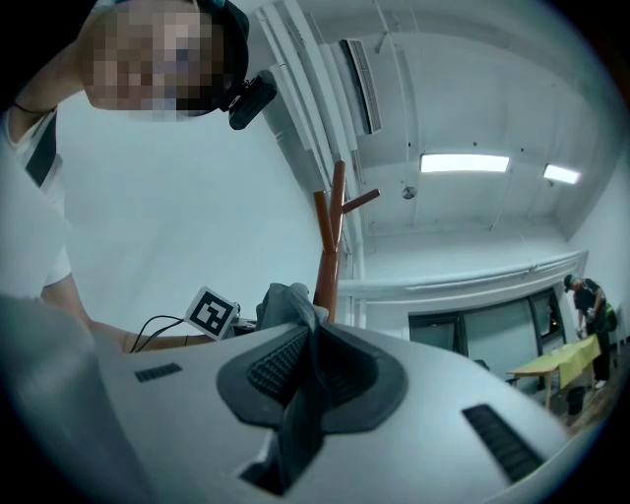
farther from viewpoint the spot at pixel (402, 245) vs the spot at pixel (295, 214): the spot at pixel (402, 245)
the spot at pixel (441, 256) range from camera: 1.8m
range offset the spot at pixel (362, 215) behind the spot at pixel (210, 148): 1.6m
